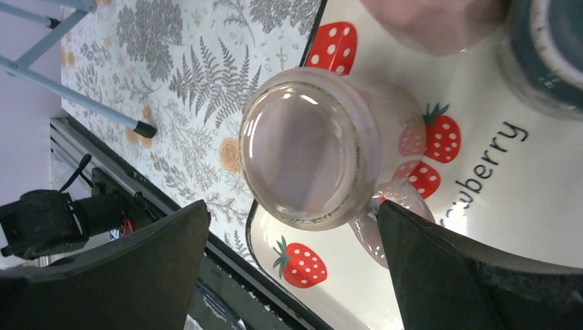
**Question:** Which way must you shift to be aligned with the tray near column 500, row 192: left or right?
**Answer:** Confirmed: right.

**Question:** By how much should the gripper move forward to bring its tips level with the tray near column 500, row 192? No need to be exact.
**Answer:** Around 3 cm forward.

